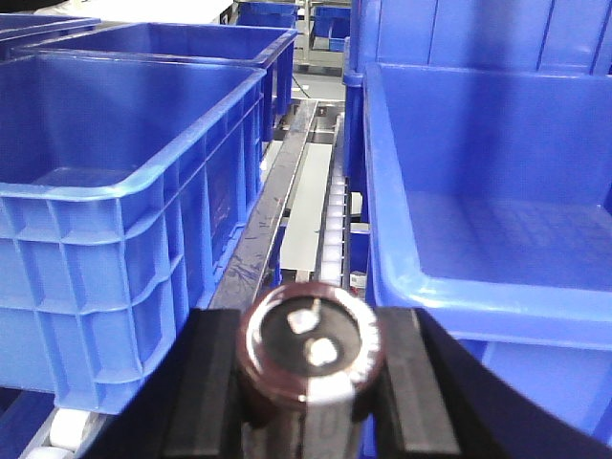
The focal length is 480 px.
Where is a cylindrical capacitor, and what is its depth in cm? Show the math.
Position in the image: (309, 349)
Endpoints: (241, 370), (379, 370)
Size in pixels = 379 - 241 = 138 px
Actual size ≈ 2.5 cm
Distance = focal length * actual size / size in pixels = 480 * 2.5 / 138 = 8.7 cm
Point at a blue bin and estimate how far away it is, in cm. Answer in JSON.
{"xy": [105, 229], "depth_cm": 25.4}
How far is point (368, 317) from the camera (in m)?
0.096
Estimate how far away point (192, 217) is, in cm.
36.1
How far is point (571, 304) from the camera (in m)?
0.176
